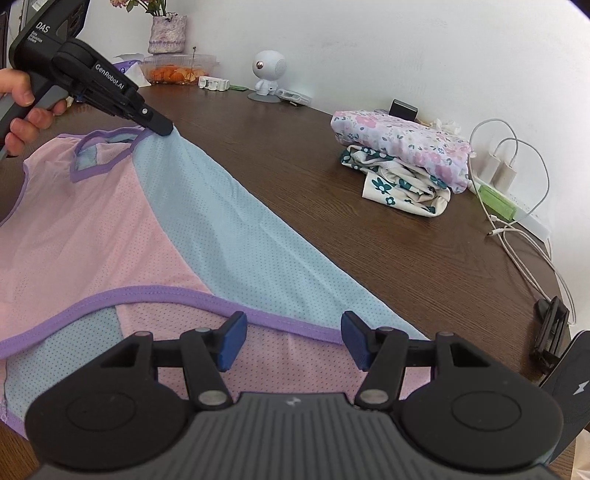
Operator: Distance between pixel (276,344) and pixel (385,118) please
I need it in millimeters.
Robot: Roughly 360 mm
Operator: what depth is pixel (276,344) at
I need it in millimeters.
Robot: Roughly 162 mm
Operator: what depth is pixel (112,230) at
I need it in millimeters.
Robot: Roughly 197 mm
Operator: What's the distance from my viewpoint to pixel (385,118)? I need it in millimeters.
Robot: Roughly 367 mm
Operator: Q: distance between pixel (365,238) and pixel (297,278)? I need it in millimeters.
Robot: Roughly 97 mm
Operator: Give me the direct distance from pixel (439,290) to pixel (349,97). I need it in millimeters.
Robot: Roughly 528 mm
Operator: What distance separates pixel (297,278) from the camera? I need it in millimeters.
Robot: Roughly 204 mm
